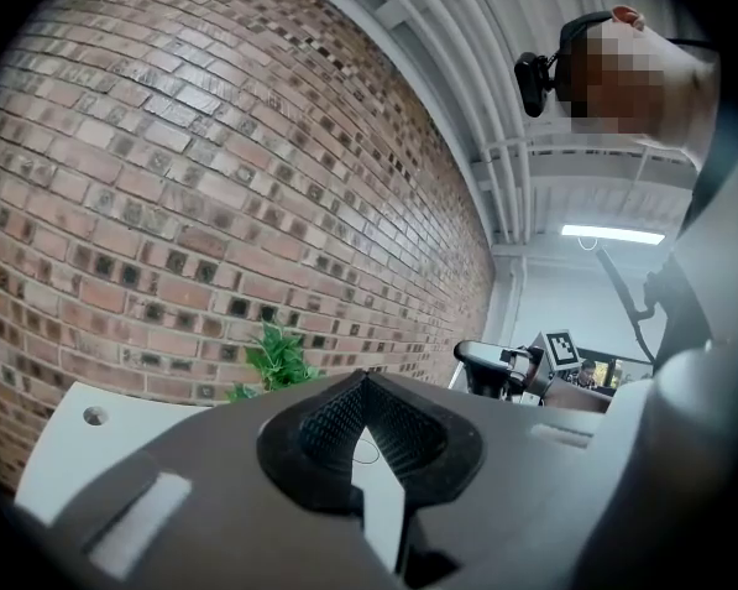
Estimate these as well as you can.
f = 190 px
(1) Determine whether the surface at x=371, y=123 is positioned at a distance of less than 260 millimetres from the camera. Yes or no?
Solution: no
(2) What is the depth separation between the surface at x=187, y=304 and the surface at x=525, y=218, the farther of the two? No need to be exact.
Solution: approximately 1330 millimetres
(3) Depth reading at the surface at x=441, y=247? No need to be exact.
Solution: approximately 1137 millimetres
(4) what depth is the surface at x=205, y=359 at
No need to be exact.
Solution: approximately 354 millimetres
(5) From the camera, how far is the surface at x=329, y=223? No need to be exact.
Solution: approximately 541 millimetres
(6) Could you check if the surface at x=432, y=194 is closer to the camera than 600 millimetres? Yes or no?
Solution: no
